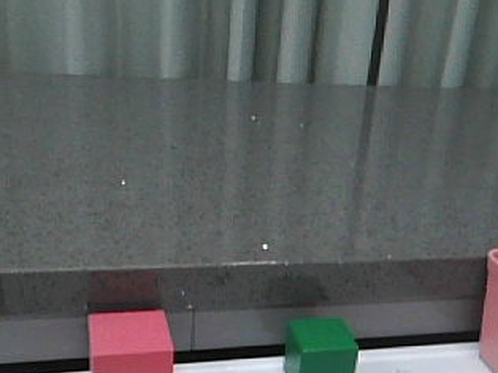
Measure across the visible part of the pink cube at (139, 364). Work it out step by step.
Real size ≈ 5.8 cm
Edge pixels: (91, 367), (171, 363)
Size in the image = sqrt((171 - 91)^2 + (367 - 363)^2) = 80 px
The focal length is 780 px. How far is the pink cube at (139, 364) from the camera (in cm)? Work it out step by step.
Depth = focal length * real size / size in the image = 780 * 5.8 / 80 = 56.5 cm
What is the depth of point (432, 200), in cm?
81.4
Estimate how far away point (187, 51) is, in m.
1.19
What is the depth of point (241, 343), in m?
0.68
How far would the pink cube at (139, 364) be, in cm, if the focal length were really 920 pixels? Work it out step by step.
Depth = focal length * real size / size in the image = 920 * 5.8 / 80 = 66.7 cm
